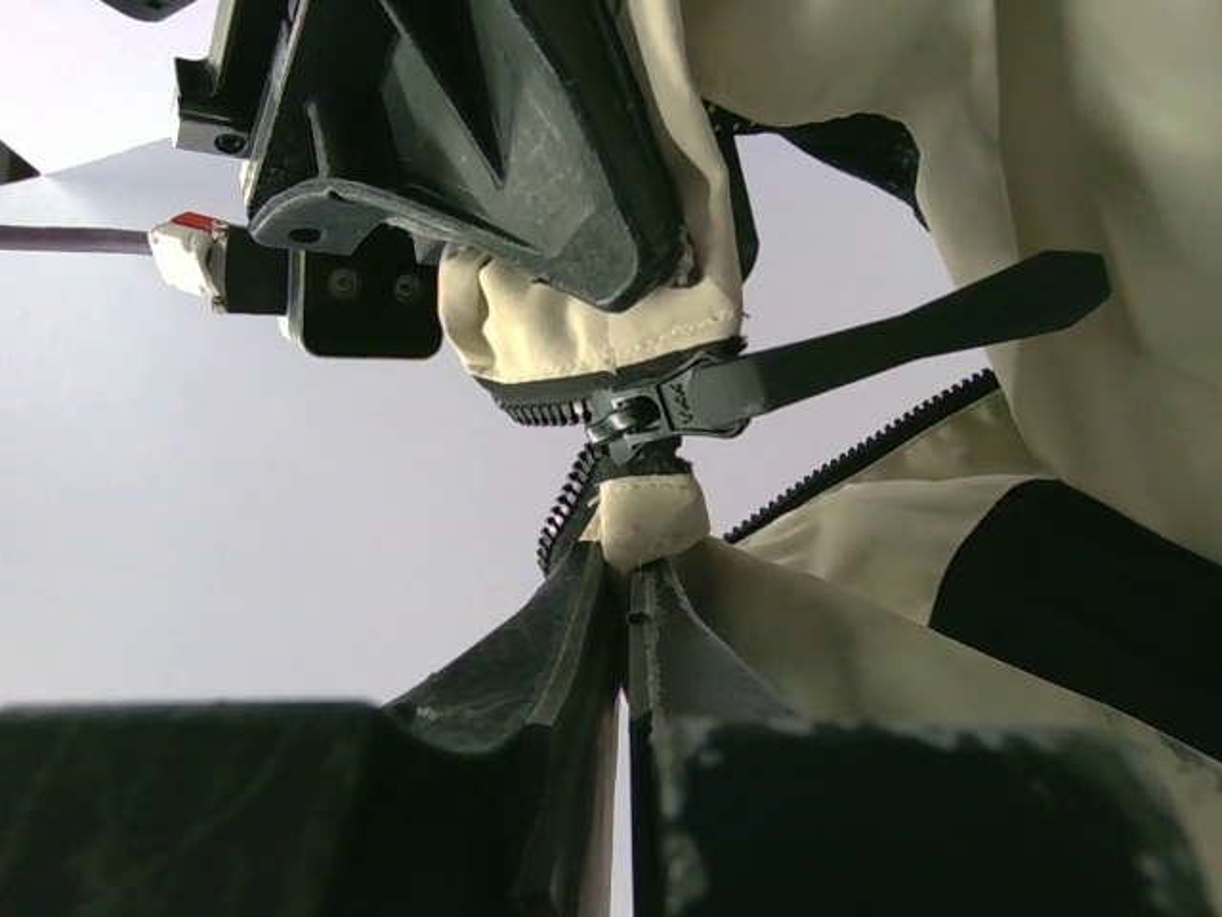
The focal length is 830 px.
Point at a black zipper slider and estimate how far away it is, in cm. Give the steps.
Position in the image: (1047, 291)
Edges: (587, 434), (1106, 279)
Size in the image = √((1106 - 587)² + (434 - 279)²) = 542 px
Physical size ≈ 7.4 cm
Depth = focal length × physical size / size in the image = 830 × 7.4 / 542 = 11.3 cm
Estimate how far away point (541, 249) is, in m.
0.115
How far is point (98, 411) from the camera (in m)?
0.759
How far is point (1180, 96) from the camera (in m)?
0.127
